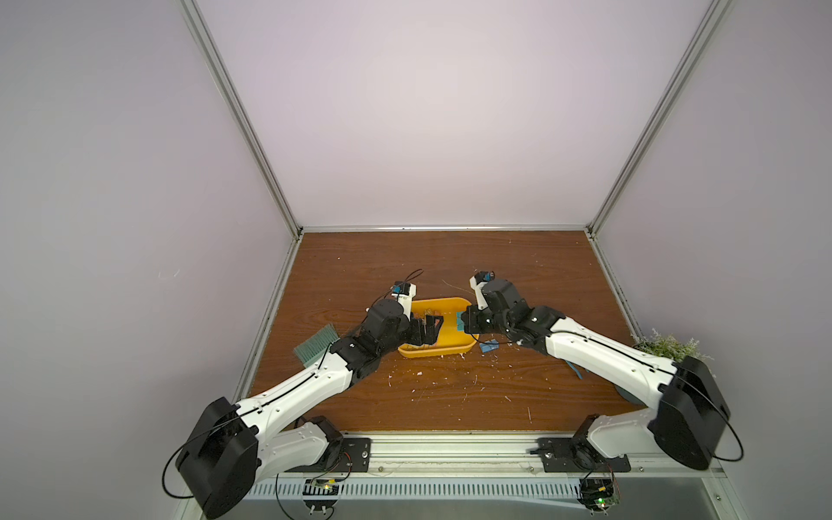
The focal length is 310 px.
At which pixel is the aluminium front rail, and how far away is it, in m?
(453, 454), 0.759 m
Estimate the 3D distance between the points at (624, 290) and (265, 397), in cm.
113.9
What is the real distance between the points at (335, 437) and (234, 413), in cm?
31.7
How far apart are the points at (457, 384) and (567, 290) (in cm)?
51.8
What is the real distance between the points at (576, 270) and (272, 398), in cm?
100.7
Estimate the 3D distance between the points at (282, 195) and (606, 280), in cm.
119.7
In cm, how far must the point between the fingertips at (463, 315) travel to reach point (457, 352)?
14.2
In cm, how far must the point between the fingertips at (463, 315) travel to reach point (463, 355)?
15.4
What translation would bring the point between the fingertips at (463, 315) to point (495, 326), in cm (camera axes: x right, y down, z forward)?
5.2, -0.5, -15.4
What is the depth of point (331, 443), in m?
0.645
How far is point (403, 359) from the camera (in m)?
0.900
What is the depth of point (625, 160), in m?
1.035
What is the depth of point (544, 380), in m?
0.861
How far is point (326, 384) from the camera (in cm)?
52.5
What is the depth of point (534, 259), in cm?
114.8
